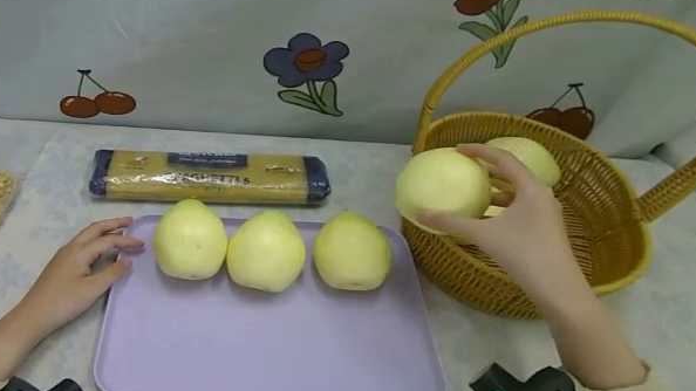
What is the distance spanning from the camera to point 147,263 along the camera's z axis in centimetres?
53.5

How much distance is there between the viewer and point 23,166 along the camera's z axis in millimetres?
593

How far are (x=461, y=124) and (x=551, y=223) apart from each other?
0.290 m

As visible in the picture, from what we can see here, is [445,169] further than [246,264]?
No

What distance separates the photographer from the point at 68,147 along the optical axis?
63.4cm

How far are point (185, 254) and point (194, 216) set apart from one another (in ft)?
0.131

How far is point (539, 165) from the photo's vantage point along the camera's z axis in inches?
25.84

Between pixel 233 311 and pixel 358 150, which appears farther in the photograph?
pixel 358 150

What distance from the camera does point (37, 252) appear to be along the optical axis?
52.4 cm

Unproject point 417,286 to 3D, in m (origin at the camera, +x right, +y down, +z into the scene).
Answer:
(0.065, 0.099, 0.582)

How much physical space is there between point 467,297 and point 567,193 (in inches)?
8.82

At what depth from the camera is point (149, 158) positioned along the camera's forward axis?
0.608m

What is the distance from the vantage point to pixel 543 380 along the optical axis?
0.420m

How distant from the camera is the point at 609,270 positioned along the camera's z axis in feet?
2.016

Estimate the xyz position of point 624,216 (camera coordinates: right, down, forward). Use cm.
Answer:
(27.1, 2.2, 63.6)

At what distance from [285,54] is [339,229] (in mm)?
241

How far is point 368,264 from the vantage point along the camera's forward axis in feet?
1.759

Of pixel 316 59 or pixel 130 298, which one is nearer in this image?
pixel 130 298

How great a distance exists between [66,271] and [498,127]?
1.702 ft

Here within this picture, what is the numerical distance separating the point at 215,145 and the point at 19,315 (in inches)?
13.00

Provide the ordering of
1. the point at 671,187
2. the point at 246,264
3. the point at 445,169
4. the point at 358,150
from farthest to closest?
the point at 358,150
the point at 671,187
the point at 246,264
the point at 445,169

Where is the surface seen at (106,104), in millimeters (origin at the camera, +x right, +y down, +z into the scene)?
(-308, -129, 660)

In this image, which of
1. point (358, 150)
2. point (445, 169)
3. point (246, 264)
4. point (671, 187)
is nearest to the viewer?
point (445, 169)
